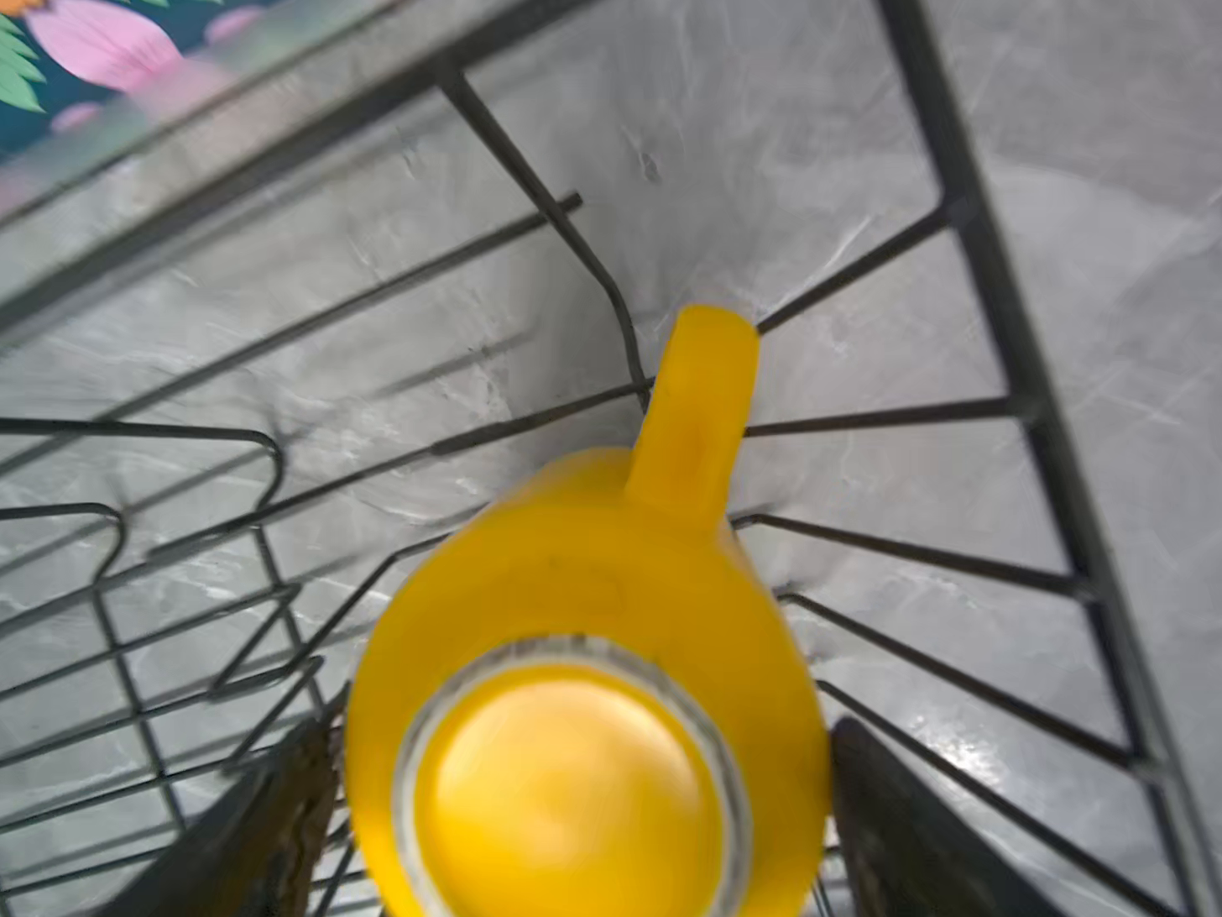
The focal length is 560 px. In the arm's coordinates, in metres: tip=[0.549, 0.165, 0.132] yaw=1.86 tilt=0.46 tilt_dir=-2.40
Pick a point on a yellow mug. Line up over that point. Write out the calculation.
Yellow mug: pixel (588, 733)
Going straight down, the gripper lands at: (565, 746)
Gap right in the picture ≈ 0.007 m
Gap up in the picture ≈ 0.014 m
Picture right, in the arm's axes = (cos(yaw), sin(yaw)) = (cos(1.86), sin(1.86)) = (-0.285, 0.958)
Picture up, in the arm's axes = (-sin(yaw), cos(yaw)) = (-0.958, -0.285)
Move = gap right × picture right + gap up × picture up = 0.007 × (-0.285, 0.958) + 0.014 × (-0.958, -0.285) = (-0.015, 0.003) m
Target = tip + move = (0.549, 0.165) + (-0.015, 0.003) = (0.534, 0.168) m
Distance to move = √((-0.015)² + 0.003²) = 0.015 m
Already lined up (within 0.02 m)? 0.015 < 0.02, so yes
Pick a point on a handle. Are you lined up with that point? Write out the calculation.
Handle: pixel (706, 411)
Going straight down, the gripper lands at: (565, 746)
Gap right in the picture ≈ 0.023 m
Gap up in the picture ≈ 0.053 m
Picture right, in the arm's axes = (cos(yaw), sin(yaw)) = (cos(1.86), sin(1.86)) = (-0.285, 0.958)
Picture up, in the arm's axes = (-sin(yaw), cos(yaw)) = (-0.958, -0.285)
Move = gap right × picture right + gap up × picture up = 0.023 × (-0.285, 0.958) + 0.053 × (-0.958, -0.285) = (-0.057, 0.007) m
Target = tip + move = (0.549, 0.165) + (-0.057, 0.007) = (0.492, 0.172) m
Distance to move = √((-0.057)² + 0.007²) = 0.057 m
Lined up (within 0.02 m)? 0.057 ≥ 0.02, so no
